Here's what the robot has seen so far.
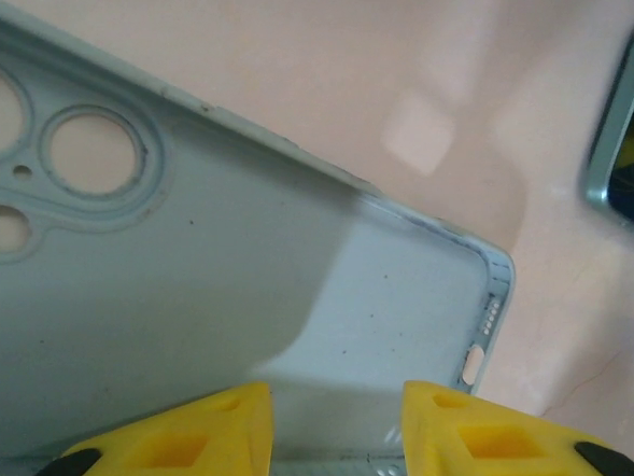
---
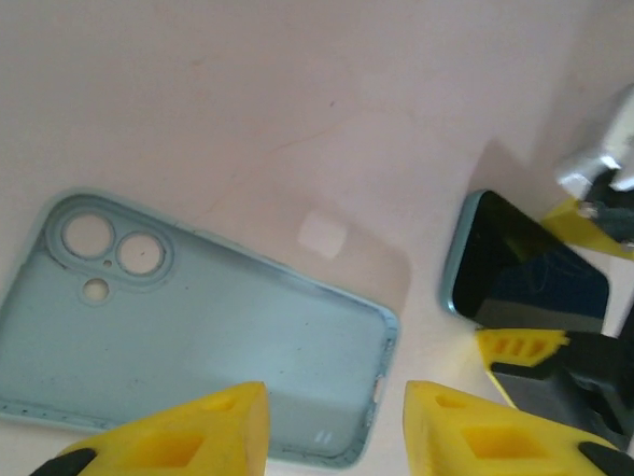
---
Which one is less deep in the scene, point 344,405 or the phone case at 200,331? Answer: In this photo, of point 344,405 and the phone case at 200,331, the one closer to the camera is the phone case at 200,331.
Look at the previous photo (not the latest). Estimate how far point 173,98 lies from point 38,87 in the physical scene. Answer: Point 38,87 and point 173,98 are 2.1 cm apart.
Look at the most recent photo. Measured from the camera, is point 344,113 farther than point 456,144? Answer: no
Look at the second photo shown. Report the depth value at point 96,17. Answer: Point 96,17 has a depth from the camera of 15.0 cm.
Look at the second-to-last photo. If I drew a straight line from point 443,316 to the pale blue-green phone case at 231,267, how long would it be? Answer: As the crow flies, point 443,316 to the pale blue-green phone case at 231,267 is 6.9 cm.
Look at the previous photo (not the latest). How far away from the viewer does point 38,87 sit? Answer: Measured from the camera, point 38,87 is 6.9 cm away.
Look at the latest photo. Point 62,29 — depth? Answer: The image puts point 62,29 at a depth of 14.5 cm.
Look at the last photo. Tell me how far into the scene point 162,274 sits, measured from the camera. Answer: The camera is separated from point 162,274 by 15.7 cm.
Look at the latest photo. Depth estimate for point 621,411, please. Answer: Point 621,411 appears at a camera distance of 15.1 cm.
